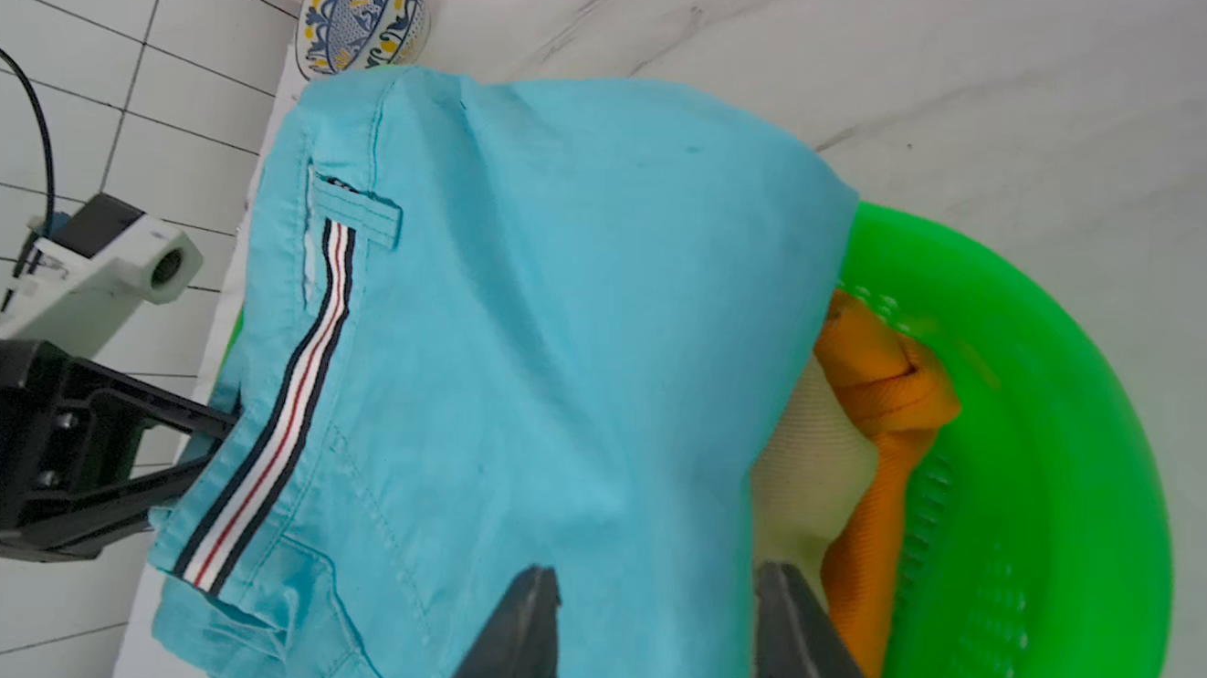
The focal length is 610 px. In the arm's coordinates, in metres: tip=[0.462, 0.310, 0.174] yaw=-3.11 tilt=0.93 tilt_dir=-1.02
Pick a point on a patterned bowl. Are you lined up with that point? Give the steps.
Patterned bowl: at (384, 26)
Going straight down, the gripper lands at: (905, 523)
Gap right in the image ≈ -0.300 m
Gap up in the image ≈ 0.280 m
Image right, in the arm's axes = (cos(yaw), sin(yaw)) = (cos(-3.11), sin(-3.11)) = (-1.000, -0.032)
Image up, in the arm's axes = (-sin(yaw), cos(yaw)) = (0.032, -1.000)
Move = gap right * image right + gap up * image up = -0.300 * (-1.000, -0.032) + 0.280 * (0.032, -1.000) = (0.309, -0.270) m
Target = tip + move = (0.462, 0.310) + (0.309, -0.270) = (0.771, 0.040) m
Length of the move = sqrt(0.309^2 + (-0.270)^2) = 0.410 m
Lined up (within 0.02 m)? 0.410 >= 0.02, so no
